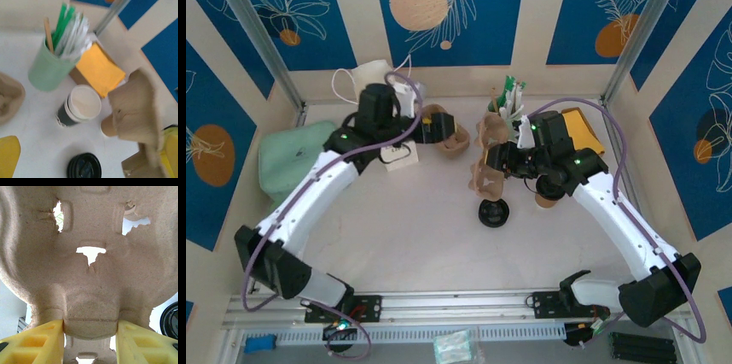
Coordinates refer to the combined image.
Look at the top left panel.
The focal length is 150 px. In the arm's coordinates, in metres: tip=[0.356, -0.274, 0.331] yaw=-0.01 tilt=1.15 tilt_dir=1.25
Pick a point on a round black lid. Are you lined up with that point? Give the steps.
Round black lid: pixel (84, 167)
Where the gripper would land if it went straight down: (9, 176)
Error right in the image ~ 0.169 m
Error up in the image ~ 0.024 m
Image right, in the arm's axes = (cos(yaw), sin(yaw)) = (cos(-0.01), sin(-0.01)) = (1.000, -0.010)
Image up, in the arm's axes = (-sin(yaw), cos(yaw)) = (0.010, 1.000)
Move = error right * image right + error up * image up = 0.169 * (1.000, -0.010) + 0.024 * (0.010, 1.000) = (0.169, 0.022) m
New position = tip + move = (0.356, -0.274) + (0.169, 0.022) = (0.525, -0.252) m
Distance to move = sqrt(0.169**2 + 0.022**2) = 0.170 m
Lined up (within 0.02 m)? 0.170 >= 0.02, so no
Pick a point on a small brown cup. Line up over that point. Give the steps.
Small brown cup: pixel (108, 126)
Where the gripper would land if it went straight down: (9, 176)
Error right in the image ~ 0.241 m
Error up in the image ~ 0.142 m
Image right, in the arm's axes = (cos(yaw), sin(yaw)) = (cos(-0.01), sin(-0.01)) = (1.000, -0.010)
Image up, in the arm's axes = (-sin(yaw), cos(yaw)) = (0.010, 1.000)
Move = error right * image right + error up * image up = 0.241 * (1.000, -0.010) + 0.142 * (0.010, 1.000) = (0.242, 0.140) m
New position = tip + move = (0.356, -0.274) + (0.242, 0.140) = (0.598, -0.134) m
Distance to move = sqrt(0.242**2 + 0.140**2) = 0.280 m
Lined up already (within 0.02 m)? 0.280 >= 0.02, so no
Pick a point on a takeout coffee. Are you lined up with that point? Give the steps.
Takeout coffee: pixel (81, 106)
Where the gripper would land if it went straight down: (9, 176)
Error right in the image ~ 0.098 m
Error up in the image ~ 0.139 m
Image right, in the arm's axes = (cos(yaw), sin(yaw)) = (cos(-0.01), sin(-0.01)) = (1.000, -0.010)
Image up, in the arm's axes = (-sin(yaw), cos(yaw)) = (0.010, 1.000)
Move = error right * image right + error up * image up = 0.098 * (1.000, -0.010) + 0.139 * (0.010, 1.000) = (0.099, 0.138) m
New position = tip + move = (0.356, -0.274) + (0.099, 0.138) = (0.455, -0.136) m
Distance to move = sqrt(0.099**2 + 0.138**2) = 0.170 m
Lined up (within 0.02 m)? 0.170 >= 0.02, so no
